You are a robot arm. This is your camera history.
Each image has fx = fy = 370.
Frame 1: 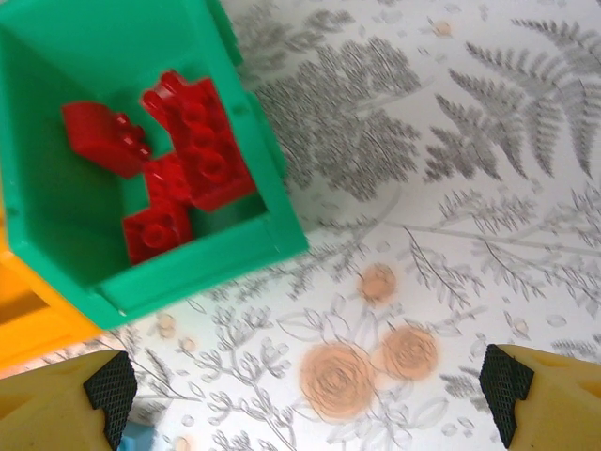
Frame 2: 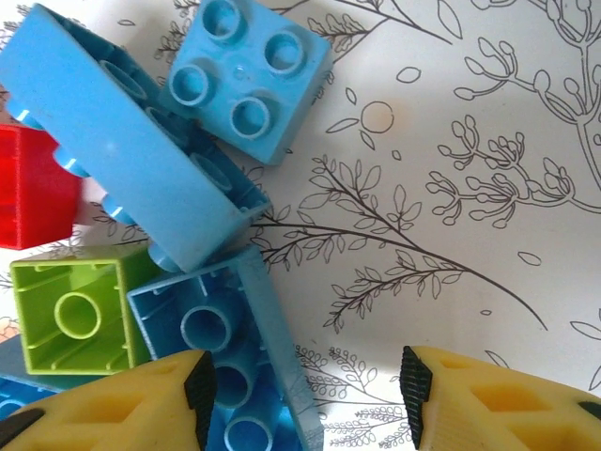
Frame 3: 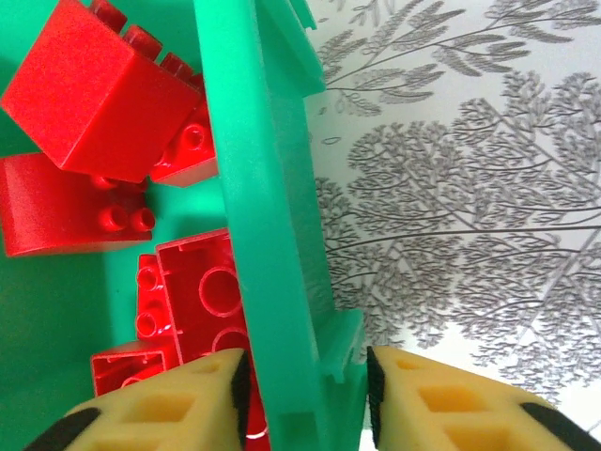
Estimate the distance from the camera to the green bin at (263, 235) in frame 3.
It's 65 millimetres away.
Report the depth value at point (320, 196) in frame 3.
Approximately 139 millimetres.
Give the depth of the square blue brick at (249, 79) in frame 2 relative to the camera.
Somewhere near 85 millimetres.
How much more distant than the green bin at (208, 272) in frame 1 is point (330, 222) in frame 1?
My estimate is 30 millimetres.
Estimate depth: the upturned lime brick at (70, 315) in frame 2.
I'd estimate 100 millimetres.
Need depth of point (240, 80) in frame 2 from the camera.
The camera is 85 millimetres from point (240, 80) in frame 2.
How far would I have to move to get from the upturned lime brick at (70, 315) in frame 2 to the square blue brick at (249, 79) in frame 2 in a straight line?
That's roughly 80 millimetres.
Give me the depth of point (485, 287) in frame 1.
I'd estimate 190 millimetres.
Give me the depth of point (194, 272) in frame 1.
Somewhere near 184 millimetres.
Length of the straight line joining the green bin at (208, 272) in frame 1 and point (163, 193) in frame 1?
~62 millimetres
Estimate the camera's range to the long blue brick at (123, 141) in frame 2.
The long blue brick at (123, 141) in frame 2 sits about 78 millimetres away.
